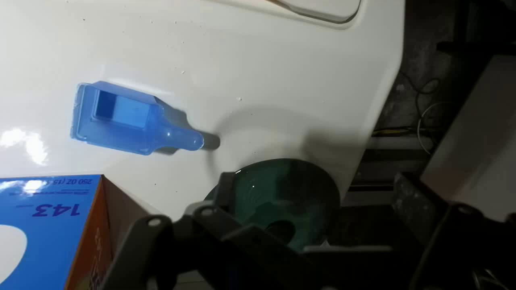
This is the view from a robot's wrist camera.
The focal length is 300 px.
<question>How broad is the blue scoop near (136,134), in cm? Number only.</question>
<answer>6.7</answer>
